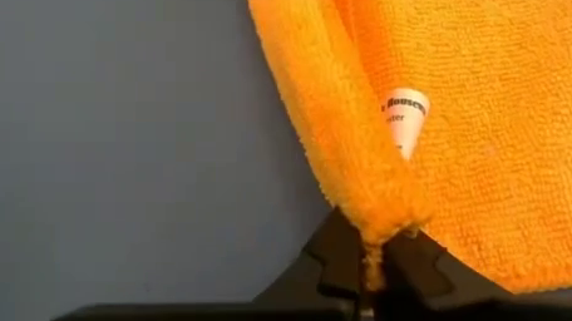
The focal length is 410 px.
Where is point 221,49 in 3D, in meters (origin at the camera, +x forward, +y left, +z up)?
(0.128, 0.020, 0.035)

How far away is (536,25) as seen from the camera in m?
0.122

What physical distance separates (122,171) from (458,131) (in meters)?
0.094

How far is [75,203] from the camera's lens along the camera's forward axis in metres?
0.111

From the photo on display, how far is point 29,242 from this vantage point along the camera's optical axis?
10.8cm

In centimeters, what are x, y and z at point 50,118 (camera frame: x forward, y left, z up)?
(12.3, 6.8, 1.2)

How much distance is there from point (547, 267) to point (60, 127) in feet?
0.459

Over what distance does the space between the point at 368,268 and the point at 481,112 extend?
61mm

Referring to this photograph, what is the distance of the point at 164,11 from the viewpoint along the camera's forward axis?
0.136m

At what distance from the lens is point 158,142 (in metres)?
0.117

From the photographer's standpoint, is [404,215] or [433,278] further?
[404,215]

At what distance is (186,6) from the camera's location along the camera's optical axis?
0.136 m

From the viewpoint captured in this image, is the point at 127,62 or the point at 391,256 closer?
the point at 391,256

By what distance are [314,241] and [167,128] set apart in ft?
0.200

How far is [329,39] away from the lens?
0.108 meters

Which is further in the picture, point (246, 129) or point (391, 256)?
point (246, 129)

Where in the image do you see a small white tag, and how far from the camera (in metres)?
(403, 119), 0.112 metres

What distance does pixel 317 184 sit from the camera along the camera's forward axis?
10.8cm
